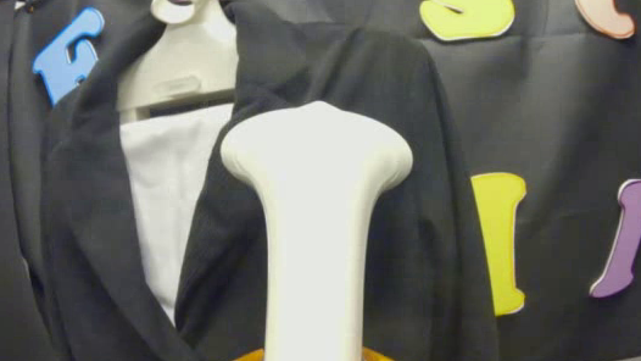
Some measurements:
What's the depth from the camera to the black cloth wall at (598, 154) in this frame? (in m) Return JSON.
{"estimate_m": 0.625}
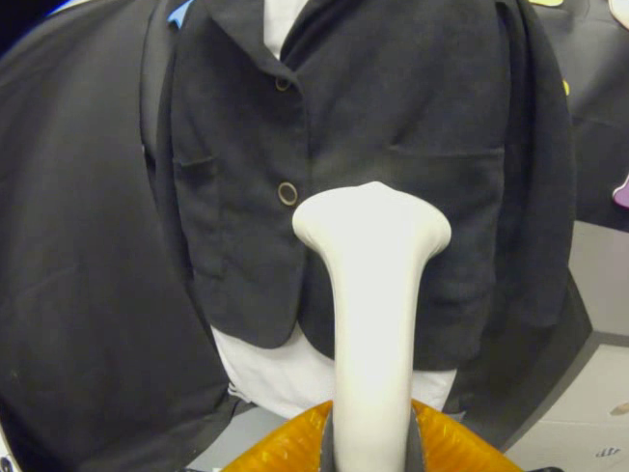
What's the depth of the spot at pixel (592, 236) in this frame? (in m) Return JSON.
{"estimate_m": 0.291}
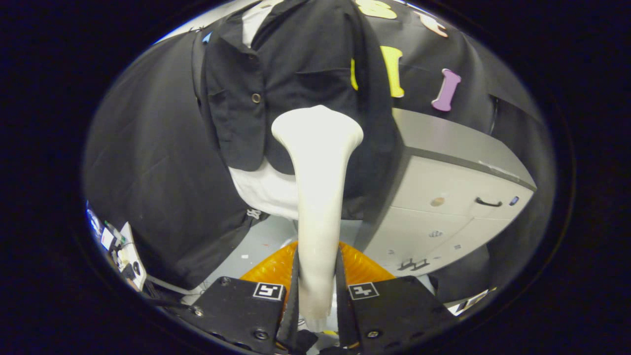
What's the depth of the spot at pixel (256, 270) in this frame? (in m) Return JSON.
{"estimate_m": 0.082}
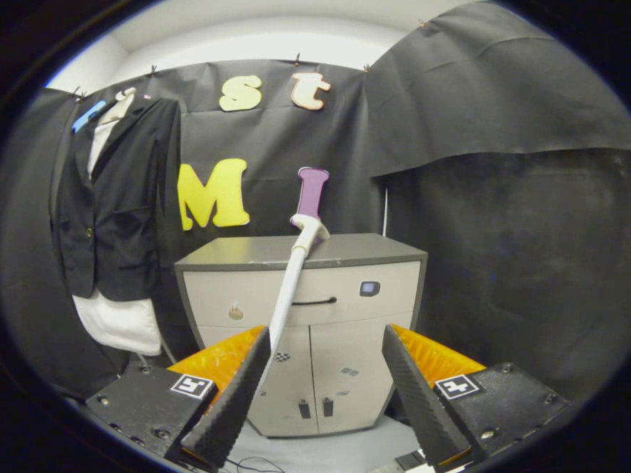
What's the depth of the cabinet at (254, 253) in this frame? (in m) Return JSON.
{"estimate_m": 0.476}
